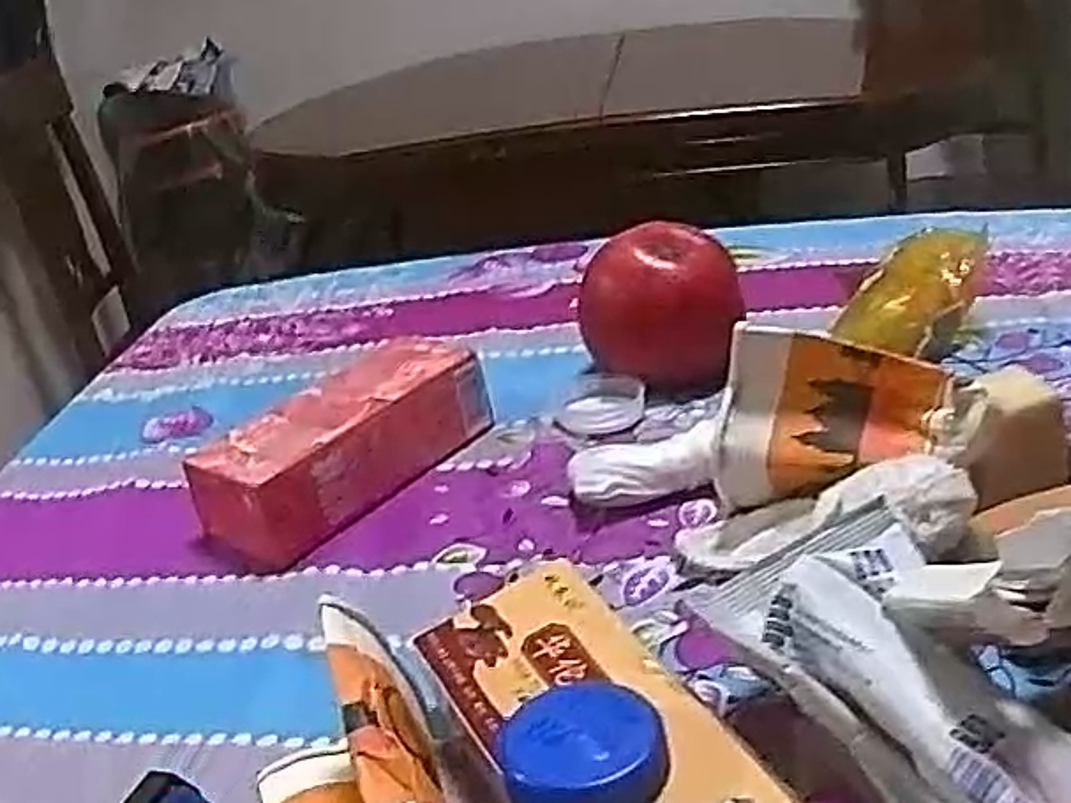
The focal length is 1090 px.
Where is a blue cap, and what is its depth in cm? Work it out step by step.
Position in the image: (583, 752)
Endpoints: (502, 777), (666, 736)
Size in the image = sqrt((666 - 502)^2 + (777 - 736)^2) = 169 px
True size: about 3.9 cm
Depth = focal length * true size / size in the image = 1090 * 3.9 / 169 = 25.2 cm
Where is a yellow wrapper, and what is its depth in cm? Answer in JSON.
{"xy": [918, 285], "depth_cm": 50.3}
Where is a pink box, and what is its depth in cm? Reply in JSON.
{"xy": [336, 452], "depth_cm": 42.1}
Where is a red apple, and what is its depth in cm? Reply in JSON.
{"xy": [662, 302], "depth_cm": 48.9}
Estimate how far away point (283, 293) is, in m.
0.728
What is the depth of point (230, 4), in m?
2.173
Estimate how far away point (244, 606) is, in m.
0.385
